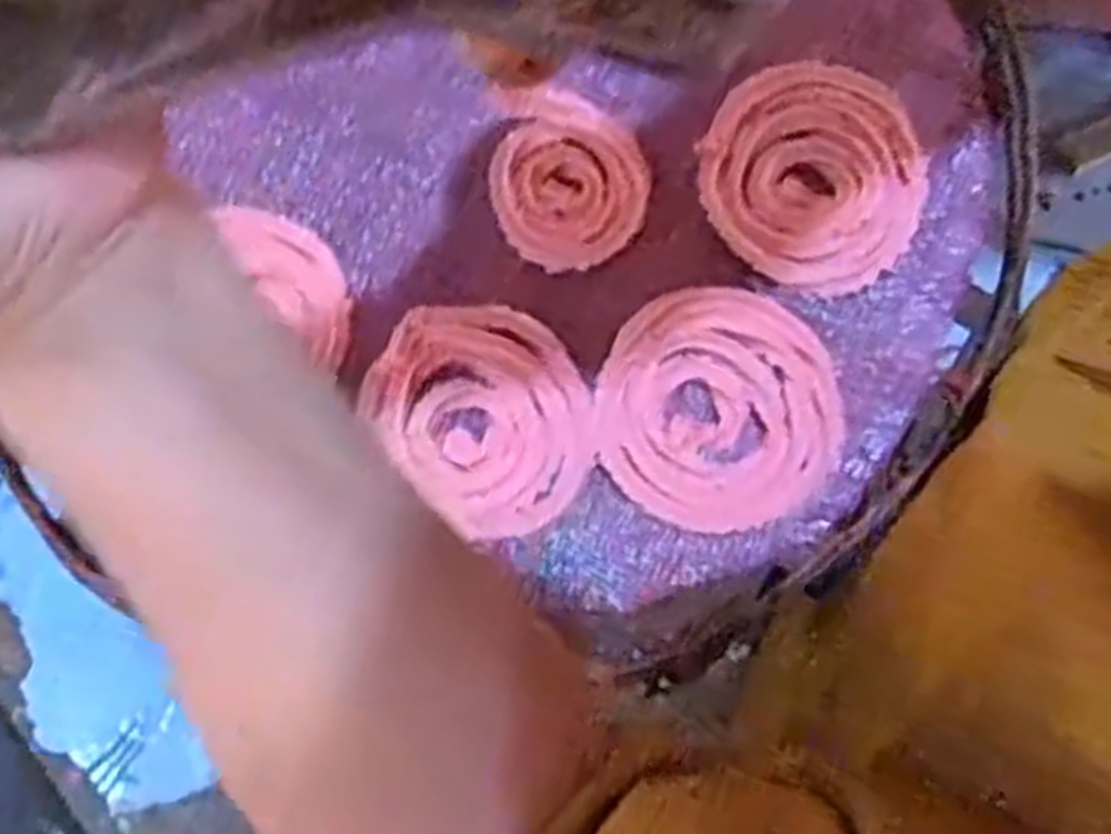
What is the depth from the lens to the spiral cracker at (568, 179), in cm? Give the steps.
Opposite edges: (559, 90), (559, 273)
Actual span across the line of sight ~ 6.4 cm
Apparent span = 273 - 90 = 183 px
Focal length ~ 1130 px
Distance = focal length * actual span / apparent span = 1130 * 6.4 / 183 = 39.5 cm
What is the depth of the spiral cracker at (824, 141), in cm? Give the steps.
Opposite edges: (811, 61), (811, 294)
Actual span across the line of sight ~ 8.1 cm
Apparent span = 294 - 61 = 233 px
Distance = focal length * actual span / apparent span = 1130 * 8.1 / 233 = 39.3 cm
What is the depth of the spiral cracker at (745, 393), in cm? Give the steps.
Opposite edges: (596, 411), (842, 411)
Actual span across the line of sight ~ 8.2 cm
Apparent span = 842 - 596 = 246 px
Distance = focal length * actual span / apparent span = 1130 * 8.2 / 246 = 37.7 cm
